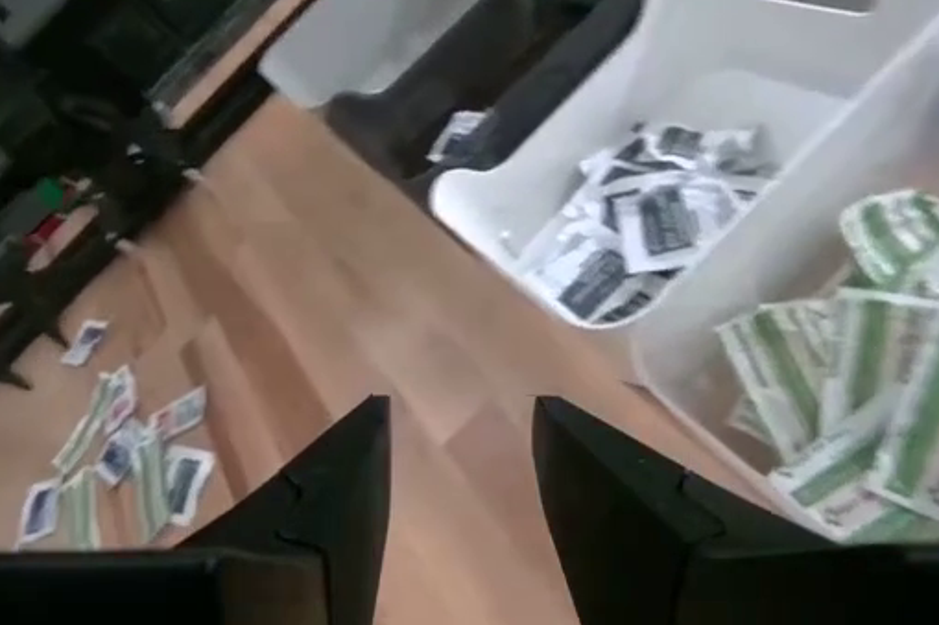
1. If the arm must grab whichever item is horizontally nearer the left edge of the image, which does it take, the green-and-white packet at x=154, y=511 or the green-striped packet at x=932, y=463? Answer in JSON.
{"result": "the green-and-white packet"}
2. If the arm reached for the image centre instead of the green-striped packet at x=932, y=463, which way would it need to shift to reach the green-striped packet at x=932, y=463, left or right? Answer in JSON.
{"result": "right"}
3. Gust hitting the white bin at x=736, y=58 on its outward-facing side: would it move left or right in the photo? Answer in JSON.
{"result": "left"}
4. If you stood in front of the camera facing into its lens, which hand would be on the side of the green-and-white packet at x=154, y=511: right or left? Answer in JSON.
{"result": "right"}
